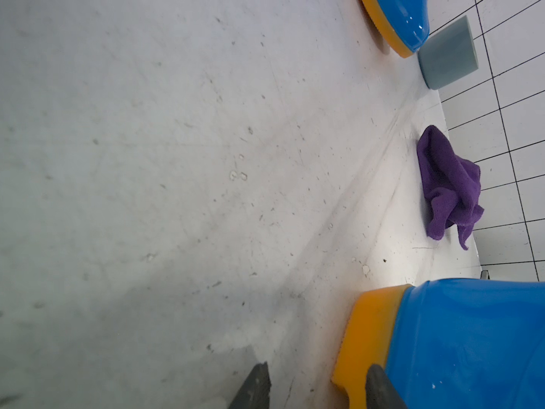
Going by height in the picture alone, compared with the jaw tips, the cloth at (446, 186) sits higher.
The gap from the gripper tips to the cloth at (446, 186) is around 28.8 centimeters.
